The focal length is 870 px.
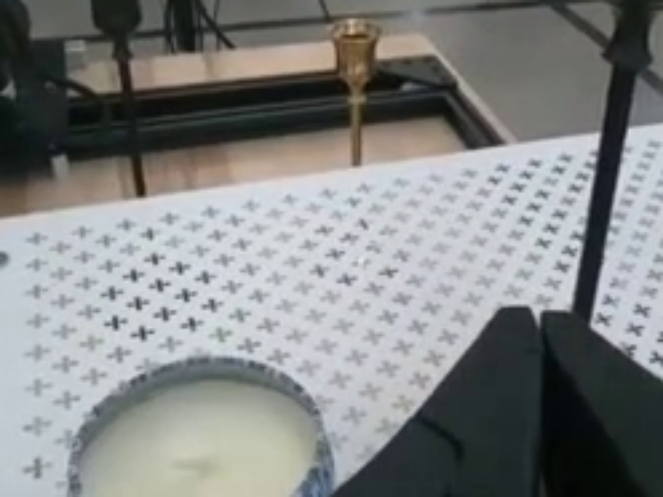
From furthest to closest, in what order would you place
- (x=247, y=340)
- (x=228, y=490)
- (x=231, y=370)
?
(x=247, y=340) → (x=231, y=370) → (x=228, y=490)

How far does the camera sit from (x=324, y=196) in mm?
364

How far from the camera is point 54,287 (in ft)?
1.046

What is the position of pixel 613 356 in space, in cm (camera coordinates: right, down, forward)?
(2.8, 1.1, 8.6)

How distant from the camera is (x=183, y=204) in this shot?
35.9 cm

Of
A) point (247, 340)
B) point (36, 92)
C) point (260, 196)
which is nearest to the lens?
point (247, 340)

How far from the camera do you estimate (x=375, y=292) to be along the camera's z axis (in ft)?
1.031

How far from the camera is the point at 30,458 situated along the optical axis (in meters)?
0.259

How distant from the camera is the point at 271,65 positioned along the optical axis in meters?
0.786

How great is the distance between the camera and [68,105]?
70.7 centimetres

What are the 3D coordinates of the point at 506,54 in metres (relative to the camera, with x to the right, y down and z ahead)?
(0.563, -0.623, 2.734)

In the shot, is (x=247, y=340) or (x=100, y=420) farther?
(x=247, y=340)

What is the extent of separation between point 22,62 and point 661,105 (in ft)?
7.167

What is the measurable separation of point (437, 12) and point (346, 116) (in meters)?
2.439

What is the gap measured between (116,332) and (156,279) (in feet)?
0.094

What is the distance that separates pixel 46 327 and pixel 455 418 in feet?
0.821

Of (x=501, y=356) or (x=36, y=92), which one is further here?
(x=36, y=92)

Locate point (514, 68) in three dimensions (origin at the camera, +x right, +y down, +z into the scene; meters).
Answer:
(0.573, -0.564, 2.660)

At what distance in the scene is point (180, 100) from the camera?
74.1 cm

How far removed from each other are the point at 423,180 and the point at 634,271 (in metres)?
0.099

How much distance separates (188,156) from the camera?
691mm

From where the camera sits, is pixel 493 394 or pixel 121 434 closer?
pixel 493 394

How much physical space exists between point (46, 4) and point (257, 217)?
2959 mm
